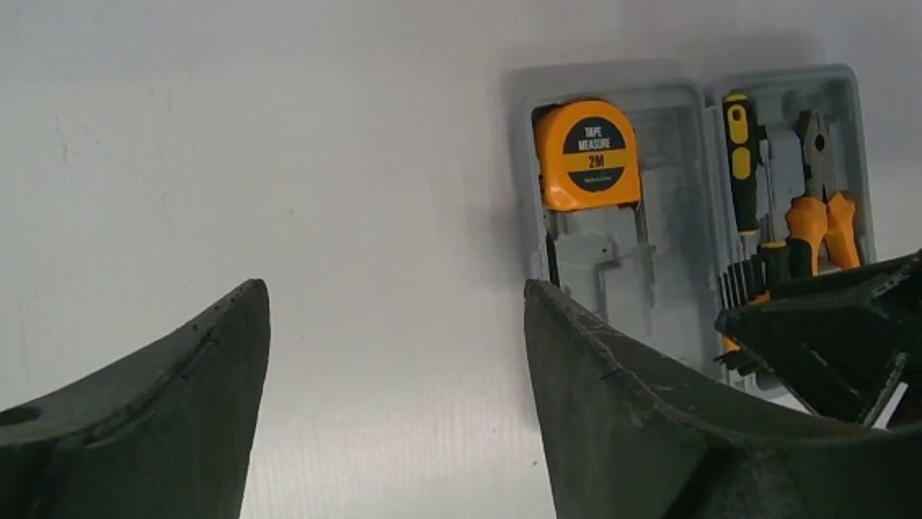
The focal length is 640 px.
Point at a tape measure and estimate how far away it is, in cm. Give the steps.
Position in the image: (586, 137)
Opposite edges: (580, 102), (593, 207)
Size in pixels = sqrt((593 - 580)**2 + (207 - 102)**2) = 106 px
True size ~ 5.7 cm
Depth = focal length * true size / size in pixels = 640 * 5.7 / 106 = 34.4 cm
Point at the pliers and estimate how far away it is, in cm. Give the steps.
Position in the image: (821, 214)
Opposite edges: (807, 111), (822, 241)
Size in pixels = sqrt((822 - 807)**2 + (241 - 111)**2) = 131 px
True size ~ 8.3 cm
Depth = focal length * true size / size in pixels = 640 * 8.3 / 131 = 40.5 cm
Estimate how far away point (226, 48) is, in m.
0.306
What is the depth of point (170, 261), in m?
0.299
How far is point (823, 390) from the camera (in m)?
0.278
